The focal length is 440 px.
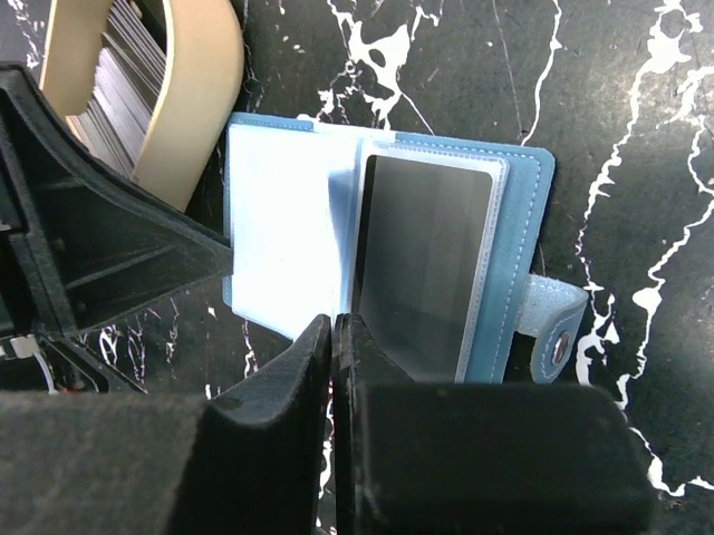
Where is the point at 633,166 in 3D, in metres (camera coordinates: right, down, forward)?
(0.081, -0.031, 0.127)

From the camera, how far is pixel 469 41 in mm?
148

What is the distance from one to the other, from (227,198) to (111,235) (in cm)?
5.9

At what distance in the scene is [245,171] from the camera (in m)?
0.205

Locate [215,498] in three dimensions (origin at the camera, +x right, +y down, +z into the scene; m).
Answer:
(-0.009, 0.015, 0.029)

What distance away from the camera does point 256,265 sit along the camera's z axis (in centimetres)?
21.3

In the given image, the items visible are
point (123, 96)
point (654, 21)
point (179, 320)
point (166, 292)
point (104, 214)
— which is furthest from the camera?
point (179, 320)

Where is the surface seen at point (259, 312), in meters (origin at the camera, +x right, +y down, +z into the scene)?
(-0.049, 0.020, 0.218)

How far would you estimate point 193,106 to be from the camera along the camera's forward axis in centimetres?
19.3

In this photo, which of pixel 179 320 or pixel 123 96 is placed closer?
pixel 123 96

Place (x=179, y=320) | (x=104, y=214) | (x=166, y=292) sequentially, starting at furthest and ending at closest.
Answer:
(x=179, y=320) → (x=166, y=292) → (x=104, y=214)

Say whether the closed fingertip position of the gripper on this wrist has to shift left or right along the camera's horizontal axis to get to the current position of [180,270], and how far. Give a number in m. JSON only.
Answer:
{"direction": "left", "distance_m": 0.077}

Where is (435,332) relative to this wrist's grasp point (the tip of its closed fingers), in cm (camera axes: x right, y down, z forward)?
(3.8, 0.6, 1.8)

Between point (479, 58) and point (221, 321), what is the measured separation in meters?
0.194

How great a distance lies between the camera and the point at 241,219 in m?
0.213

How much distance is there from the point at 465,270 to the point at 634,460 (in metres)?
0.125

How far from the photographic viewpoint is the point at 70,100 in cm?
25.2

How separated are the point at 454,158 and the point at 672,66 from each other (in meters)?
0.063

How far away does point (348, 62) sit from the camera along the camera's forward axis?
0.578 feet

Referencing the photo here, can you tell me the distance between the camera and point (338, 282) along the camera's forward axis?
0.189 meters

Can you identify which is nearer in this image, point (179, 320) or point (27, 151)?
point (27, 151)

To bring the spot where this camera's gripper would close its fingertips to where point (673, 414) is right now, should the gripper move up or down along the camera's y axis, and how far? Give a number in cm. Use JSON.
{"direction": "down", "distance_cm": 2.7}

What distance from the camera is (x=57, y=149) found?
15.3 cm

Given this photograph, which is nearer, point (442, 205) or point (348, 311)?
point (442, 205)

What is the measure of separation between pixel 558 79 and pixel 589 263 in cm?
5.8

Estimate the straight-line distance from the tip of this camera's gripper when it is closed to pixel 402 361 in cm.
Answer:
4.4
